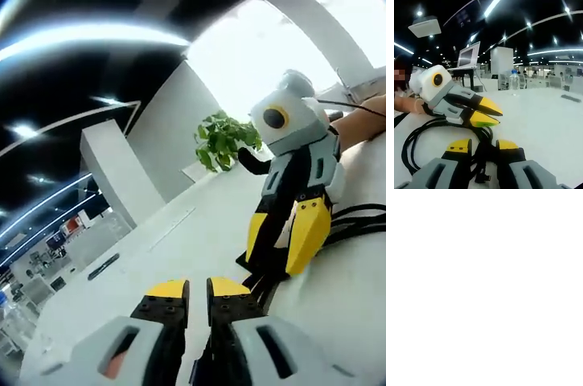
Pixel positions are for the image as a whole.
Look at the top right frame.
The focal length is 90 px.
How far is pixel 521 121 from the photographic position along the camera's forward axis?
203mm

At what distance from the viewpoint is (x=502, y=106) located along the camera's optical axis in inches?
12.58

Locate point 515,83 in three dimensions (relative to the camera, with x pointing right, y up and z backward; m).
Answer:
(0.152, 0.061, -0.482)

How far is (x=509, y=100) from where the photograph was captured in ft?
1.308

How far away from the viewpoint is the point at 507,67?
472.4 cm

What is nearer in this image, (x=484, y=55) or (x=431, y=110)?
(x=431, y=110)

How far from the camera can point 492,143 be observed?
0.137 m

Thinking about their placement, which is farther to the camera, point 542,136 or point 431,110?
point 431,110

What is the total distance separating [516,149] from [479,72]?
5.445 m

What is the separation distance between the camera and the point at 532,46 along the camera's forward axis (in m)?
4.086

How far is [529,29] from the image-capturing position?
2.645 m

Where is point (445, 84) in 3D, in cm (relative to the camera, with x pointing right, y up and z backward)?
(-9.1, 2.3, -17.4)

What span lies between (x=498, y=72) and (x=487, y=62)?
119.8 cm

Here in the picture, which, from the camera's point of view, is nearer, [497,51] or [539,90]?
[539,90]

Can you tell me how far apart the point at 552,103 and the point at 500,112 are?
0.317 metres

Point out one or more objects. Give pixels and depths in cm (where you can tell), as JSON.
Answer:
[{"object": "black data cable", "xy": [410, 143]}, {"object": "small plug", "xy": [484, 178]}, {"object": "white table", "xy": [549, 121], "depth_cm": 18.5}, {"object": "water bottle", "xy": [514, 79]}, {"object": "raised laptop", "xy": [469, 56], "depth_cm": 76.9}]

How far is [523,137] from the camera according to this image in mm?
145

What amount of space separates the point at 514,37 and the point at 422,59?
598.0 cm
